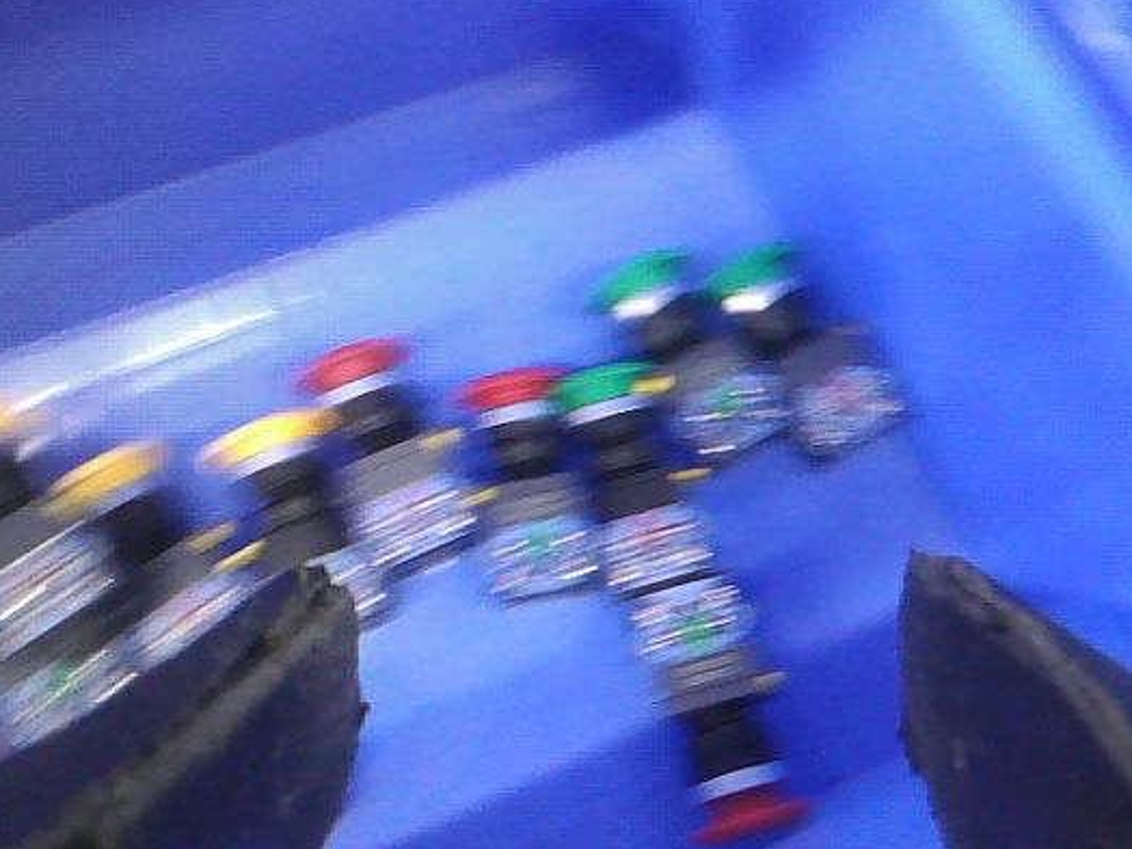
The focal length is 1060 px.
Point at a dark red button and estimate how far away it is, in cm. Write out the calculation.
Location: (366, 359)
Endpoints: (300, 381), (406, 345)
Span in pixels = √((406 − 300)² + (381 − 345)²) = 112 px
Actual span ≈ 3.8 cm
Distance from the camera = focal length × actual span ÷ span in pixels = 1060 × 3.8 ÷ 112 = 36.0 cm
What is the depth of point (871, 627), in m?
0.366
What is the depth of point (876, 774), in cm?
34.7
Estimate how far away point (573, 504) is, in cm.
34.8
